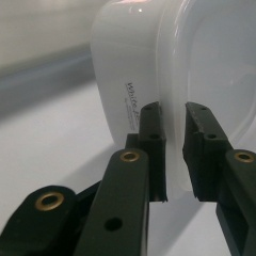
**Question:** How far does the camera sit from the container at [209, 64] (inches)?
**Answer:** 5.0 in

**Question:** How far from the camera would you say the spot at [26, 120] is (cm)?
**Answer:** 20.8 cm

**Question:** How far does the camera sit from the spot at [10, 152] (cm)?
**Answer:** 18.9 cm

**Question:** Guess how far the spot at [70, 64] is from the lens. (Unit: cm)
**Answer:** 26.4 cm

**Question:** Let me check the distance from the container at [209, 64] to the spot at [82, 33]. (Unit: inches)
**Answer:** 7.7 in

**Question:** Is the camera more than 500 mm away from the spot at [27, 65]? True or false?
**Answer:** False

